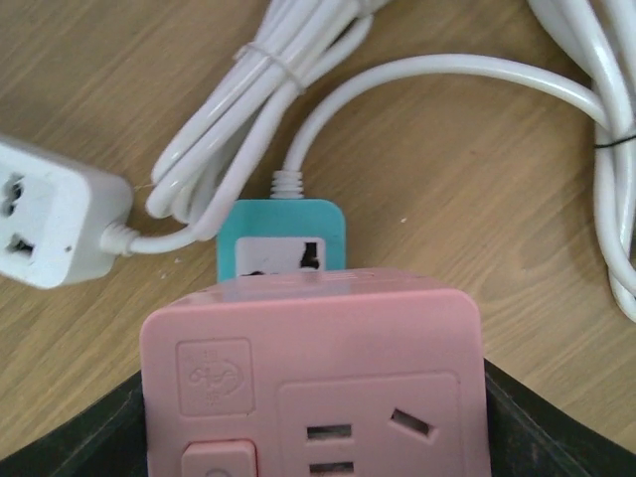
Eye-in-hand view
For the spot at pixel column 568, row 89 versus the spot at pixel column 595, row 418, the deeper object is the spot at pixel column 595, row 418.
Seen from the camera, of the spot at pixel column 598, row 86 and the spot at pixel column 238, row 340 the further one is the spot at pixel column 598, row 86.
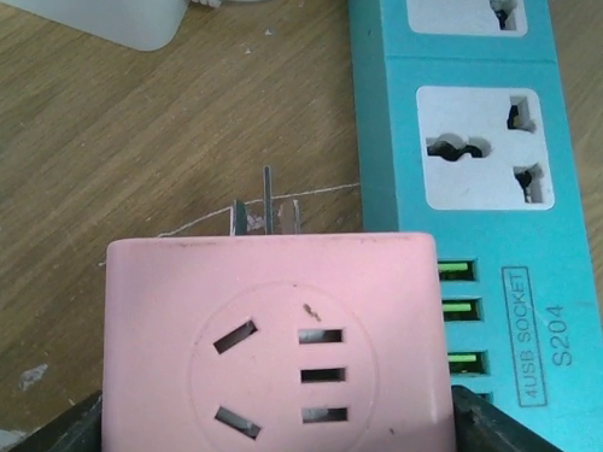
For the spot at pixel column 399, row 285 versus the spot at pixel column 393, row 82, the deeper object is the spot at pixel column 393, row 82.
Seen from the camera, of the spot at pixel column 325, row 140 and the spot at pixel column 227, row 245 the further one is the spot at pixel column 325, row 140.
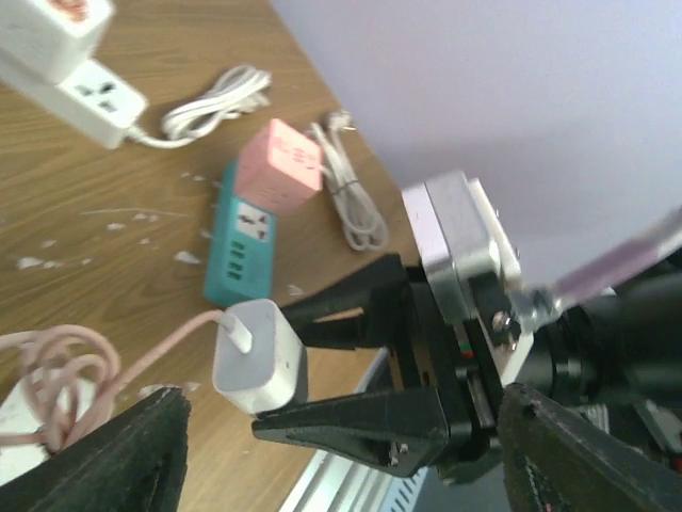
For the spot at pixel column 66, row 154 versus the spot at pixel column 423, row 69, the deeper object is the spot at pixel column 423, row 69.
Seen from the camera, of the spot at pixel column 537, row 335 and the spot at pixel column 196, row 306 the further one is the spot at pixel column 196, row 306.
